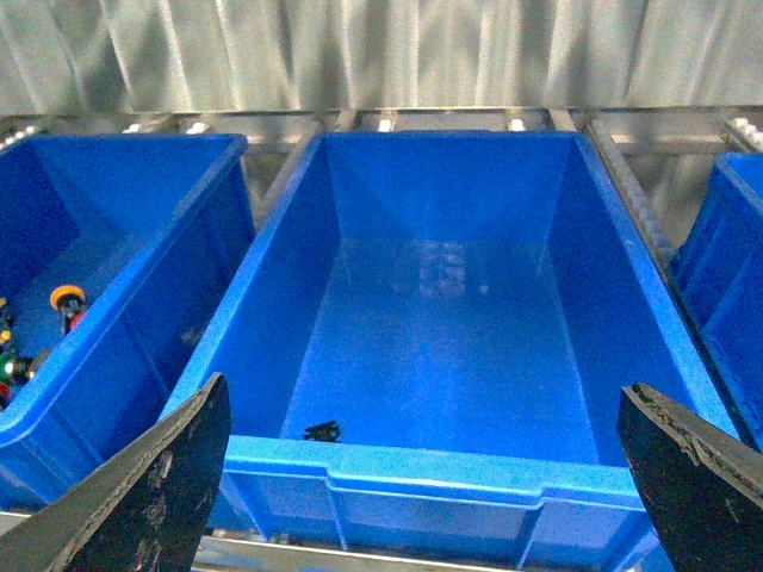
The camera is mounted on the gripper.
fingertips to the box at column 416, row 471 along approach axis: 103 mm
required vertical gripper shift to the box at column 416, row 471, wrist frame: down 150 mm
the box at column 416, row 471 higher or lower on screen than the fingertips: lower
